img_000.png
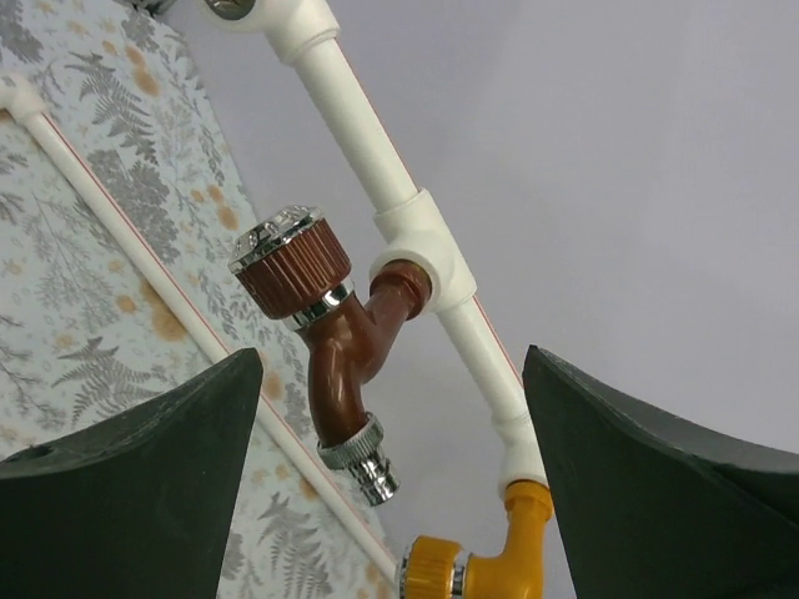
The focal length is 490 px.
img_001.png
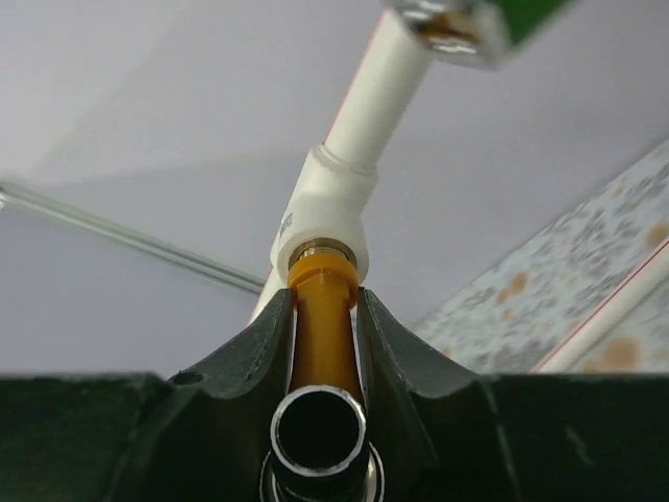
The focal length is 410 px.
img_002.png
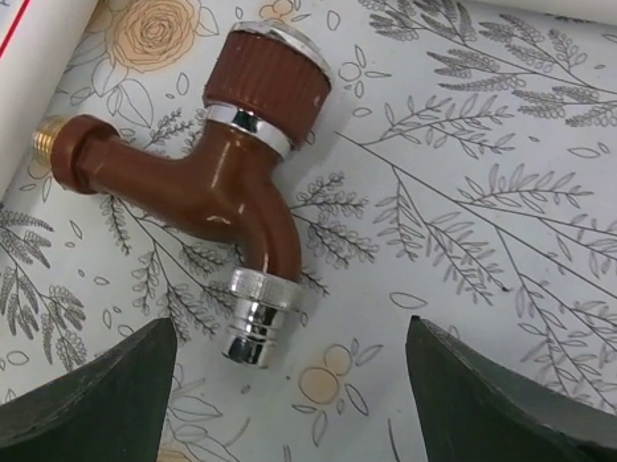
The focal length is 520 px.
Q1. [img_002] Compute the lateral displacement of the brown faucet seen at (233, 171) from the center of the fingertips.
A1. Looks like 0.017 m to the left.

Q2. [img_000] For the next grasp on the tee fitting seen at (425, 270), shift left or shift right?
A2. Looks like right.

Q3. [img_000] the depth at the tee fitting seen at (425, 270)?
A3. Roughly 0.238 m from the viewpoint.

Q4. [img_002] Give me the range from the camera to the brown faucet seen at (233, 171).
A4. Looks like 0.160 m.

